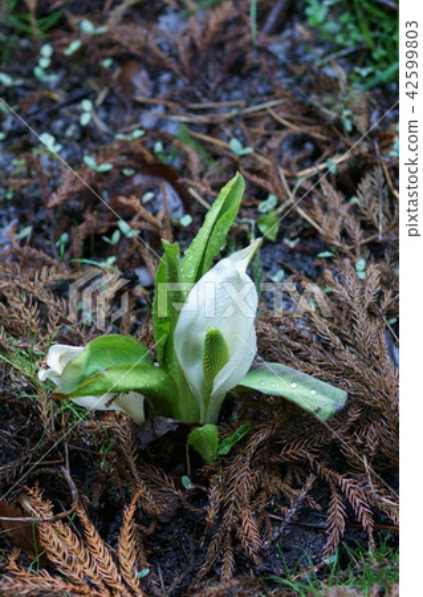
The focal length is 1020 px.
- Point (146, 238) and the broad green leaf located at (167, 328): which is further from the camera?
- Point (146, 238) is the more distant one.
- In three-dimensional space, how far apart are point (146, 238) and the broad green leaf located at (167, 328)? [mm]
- ~330 millimeters
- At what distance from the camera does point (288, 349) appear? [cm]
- Estimated at 104.3 centimeters.
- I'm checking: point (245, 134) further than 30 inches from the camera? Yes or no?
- Yes
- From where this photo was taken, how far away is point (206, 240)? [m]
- I'd say 0.957 meters.
